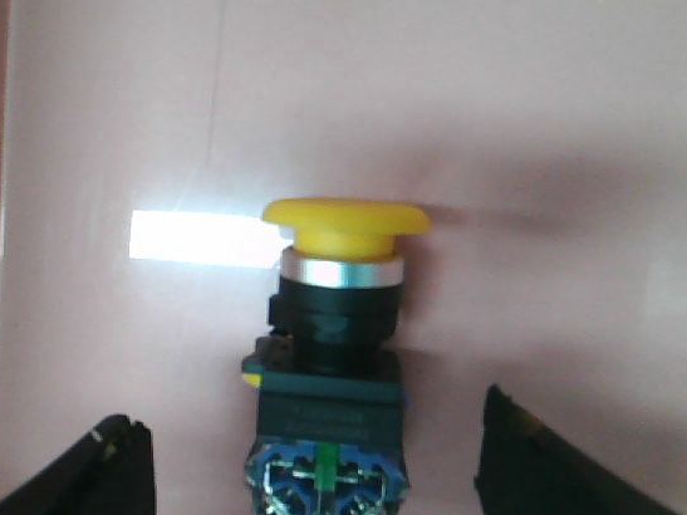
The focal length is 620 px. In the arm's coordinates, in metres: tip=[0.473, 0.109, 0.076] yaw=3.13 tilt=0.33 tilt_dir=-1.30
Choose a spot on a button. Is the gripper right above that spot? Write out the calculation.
Button: at (332, 377)
Going straight down, the gripper lands at: (323, 428)
Offset right in the image ≈ 0.002 m
Offset up in the image ≈ 0.011 m
Image right, in the arm's axes = (cos(yaw), sin(yaw)) = (cos(3.13), sin(3.13)) = (-1.000, 0.012)
Image up, in the arm's axes = (-sin(yaw), cos(yaw)) = (-0.012, -1.000)
Move = offset right · image right + offset up · image up = 0.002 · (-1.000, 0.012) + 0.011 · (-0.012, -1.000) = (-0.002, -0.011) m
Target = tip + move = (0.473, 0.109) + (-0.002, -0.011) = (0.471, 0.098) m
Length of the move = √((-0.002)² + (-0.011)²) = 0.011 m
Lined up (within 0.02 m)? 0.011 < 0.02, so yes
